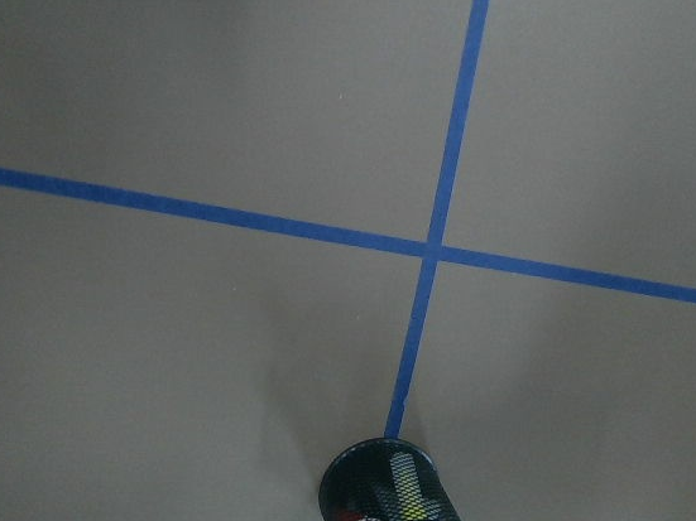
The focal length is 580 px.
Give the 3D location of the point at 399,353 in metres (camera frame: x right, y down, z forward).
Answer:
(0.034, 0.061, 0.382)

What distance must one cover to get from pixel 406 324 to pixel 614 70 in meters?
0.207

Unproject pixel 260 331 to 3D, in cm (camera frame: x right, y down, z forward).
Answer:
(-5.5, 4.4, 36.6)

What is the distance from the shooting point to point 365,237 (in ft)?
1.193

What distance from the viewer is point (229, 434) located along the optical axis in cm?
37.7

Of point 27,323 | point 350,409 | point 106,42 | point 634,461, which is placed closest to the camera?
point 106,42

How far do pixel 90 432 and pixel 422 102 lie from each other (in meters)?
0.289

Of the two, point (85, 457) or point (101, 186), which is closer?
point (101, 186)

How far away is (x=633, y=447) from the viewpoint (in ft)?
1.377

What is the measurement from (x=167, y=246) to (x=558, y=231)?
0.248m

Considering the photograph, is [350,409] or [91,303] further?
[350,409]

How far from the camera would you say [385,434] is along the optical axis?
1.286 feet

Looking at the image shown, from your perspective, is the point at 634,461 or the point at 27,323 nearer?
the point at 27,323

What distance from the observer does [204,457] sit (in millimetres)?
377

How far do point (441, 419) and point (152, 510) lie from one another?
199mm

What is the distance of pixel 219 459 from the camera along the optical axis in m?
0.379

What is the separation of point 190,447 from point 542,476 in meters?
0.245

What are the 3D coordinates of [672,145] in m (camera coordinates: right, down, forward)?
(0.212, -0.075, 0.379)

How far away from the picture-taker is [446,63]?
0.350 m

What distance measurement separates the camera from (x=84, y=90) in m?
0.326

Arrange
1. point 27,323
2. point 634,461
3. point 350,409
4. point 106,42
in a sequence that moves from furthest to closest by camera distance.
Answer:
point 634,461
point 350,409
point 27,323
point 106,42

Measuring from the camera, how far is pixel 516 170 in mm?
368

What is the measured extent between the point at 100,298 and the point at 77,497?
0.133m
